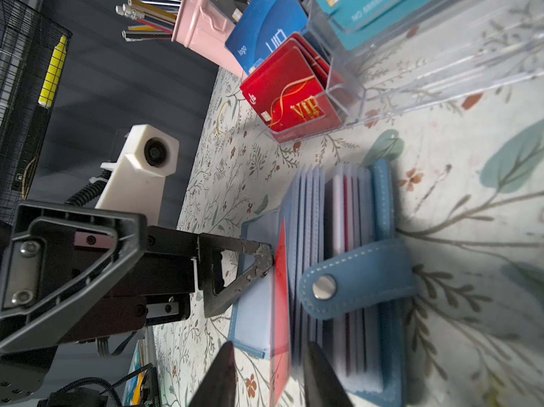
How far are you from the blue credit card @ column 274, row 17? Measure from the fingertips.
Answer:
17.7 cm
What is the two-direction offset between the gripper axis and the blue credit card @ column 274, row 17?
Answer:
0.5 cm right / 11.9 cm up
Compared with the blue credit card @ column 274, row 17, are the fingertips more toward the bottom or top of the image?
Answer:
bottom
